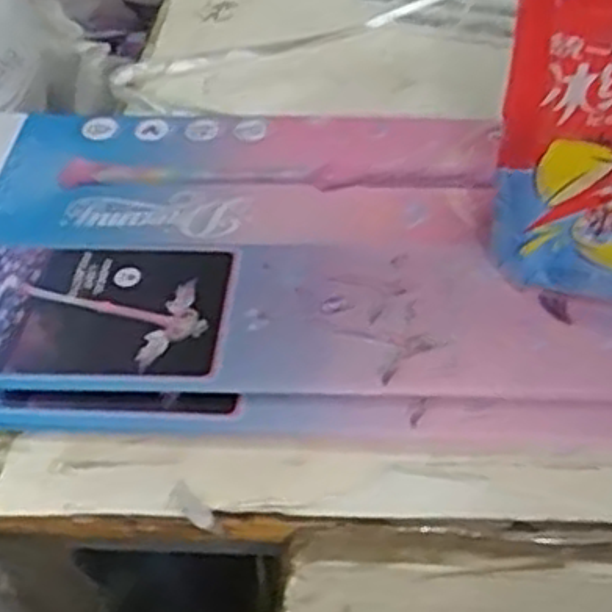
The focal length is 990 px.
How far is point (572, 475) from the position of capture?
0.41 m

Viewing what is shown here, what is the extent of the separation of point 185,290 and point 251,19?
12.66 inches

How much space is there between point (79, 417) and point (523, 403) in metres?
0.19

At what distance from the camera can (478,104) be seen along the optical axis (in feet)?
1.93

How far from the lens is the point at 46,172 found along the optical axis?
0.55 meters

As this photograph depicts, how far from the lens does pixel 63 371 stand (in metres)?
0.44

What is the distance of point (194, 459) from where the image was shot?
0.42 m

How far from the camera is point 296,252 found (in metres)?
0.49

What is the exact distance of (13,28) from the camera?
854 mm

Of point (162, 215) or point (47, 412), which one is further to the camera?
point (162, 215)

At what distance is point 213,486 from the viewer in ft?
1.35

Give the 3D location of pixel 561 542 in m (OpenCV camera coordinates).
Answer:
(0.101, 0.093, 0.391)

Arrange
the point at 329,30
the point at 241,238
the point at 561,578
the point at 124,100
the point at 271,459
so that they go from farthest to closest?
1. the point at 329,30
2. the point at 124,100
3. the point at 241,238
4. the point at 271,459
5. the point at 561,578

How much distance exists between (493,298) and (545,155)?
83 millimetres

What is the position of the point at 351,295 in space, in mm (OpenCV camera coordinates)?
(22, -5, 470)

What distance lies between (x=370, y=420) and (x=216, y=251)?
0.12m

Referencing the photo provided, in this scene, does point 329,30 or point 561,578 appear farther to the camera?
point 329,30

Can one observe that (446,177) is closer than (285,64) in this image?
Yes

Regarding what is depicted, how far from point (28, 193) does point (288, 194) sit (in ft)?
0.47

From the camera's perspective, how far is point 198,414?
432mm

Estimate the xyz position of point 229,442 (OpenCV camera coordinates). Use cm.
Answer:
(-3.2, 5.8, 42.7)

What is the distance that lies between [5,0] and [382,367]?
1.937 ft

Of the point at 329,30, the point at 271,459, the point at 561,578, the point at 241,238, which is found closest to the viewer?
the point at 561,578
